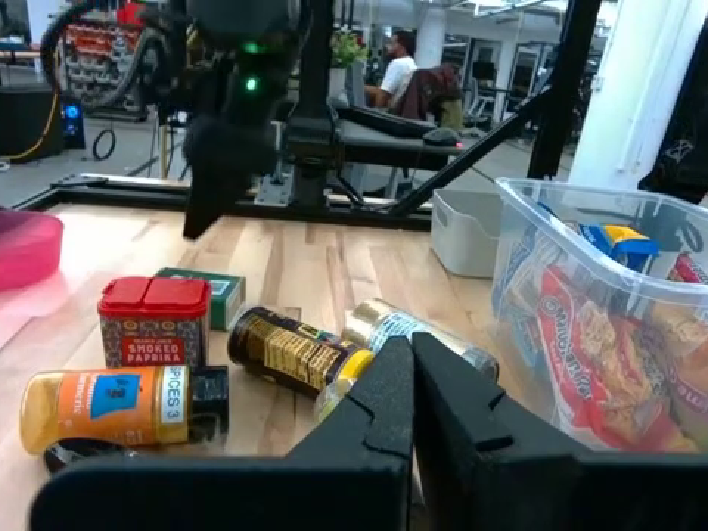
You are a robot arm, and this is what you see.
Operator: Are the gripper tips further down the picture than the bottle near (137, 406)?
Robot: No.
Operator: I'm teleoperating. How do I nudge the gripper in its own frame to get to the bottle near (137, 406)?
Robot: Left: 0.140 m; down: 0.112 m; forward: 0.133 m.
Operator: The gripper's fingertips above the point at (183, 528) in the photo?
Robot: Yes.
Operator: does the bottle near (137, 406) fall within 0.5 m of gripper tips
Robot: Yes.
